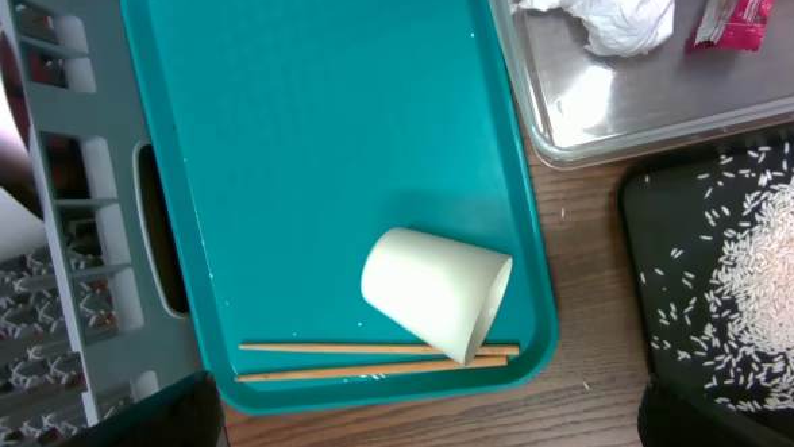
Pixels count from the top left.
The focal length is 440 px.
the chopstick at x=392, y=366 lateral position vs fingertips:
3 cm left
range to the white cup from gripper tips:
18 cm
the chopstick at x=392, y=366 depth along approach from the gripper tips:
20 cm
